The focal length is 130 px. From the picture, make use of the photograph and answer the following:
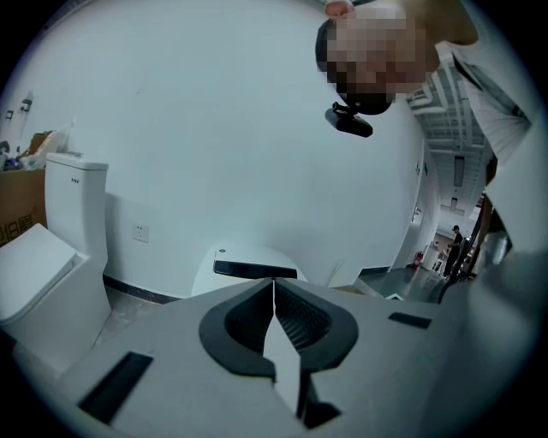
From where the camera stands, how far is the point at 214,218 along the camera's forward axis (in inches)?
20.21

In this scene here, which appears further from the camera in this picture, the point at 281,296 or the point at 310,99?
the point at 310,99

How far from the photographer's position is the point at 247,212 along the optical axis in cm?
55.1

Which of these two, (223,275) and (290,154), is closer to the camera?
(223,275)

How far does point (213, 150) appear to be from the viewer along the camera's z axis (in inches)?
17.47

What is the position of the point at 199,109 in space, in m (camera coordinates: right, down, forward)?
(-0.292, -0.426, 0.377)

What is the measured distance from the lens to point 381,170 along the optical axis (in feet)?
2.512

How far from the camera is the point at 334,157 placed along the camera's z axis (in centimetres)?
61.5

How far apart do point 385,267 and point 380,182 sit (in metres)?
1.120

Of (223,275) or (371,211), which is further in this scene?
(371,211)

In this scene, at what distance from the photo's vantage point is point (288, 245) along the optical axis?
2.187 feet

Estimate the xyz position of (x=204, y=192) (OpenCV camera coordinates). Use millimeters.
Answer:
(-280, -98, 474)

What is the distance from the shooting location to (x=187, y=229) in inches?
19.13

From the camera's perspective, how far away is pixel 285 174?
0.559 meters

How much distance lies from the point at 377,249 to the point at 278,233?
1033 mm

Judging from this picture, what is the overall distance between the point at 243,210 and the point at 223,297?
0.488 metres

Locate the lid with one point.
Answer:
(38, 267)

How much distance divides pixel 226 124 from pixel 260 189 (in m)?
0.302
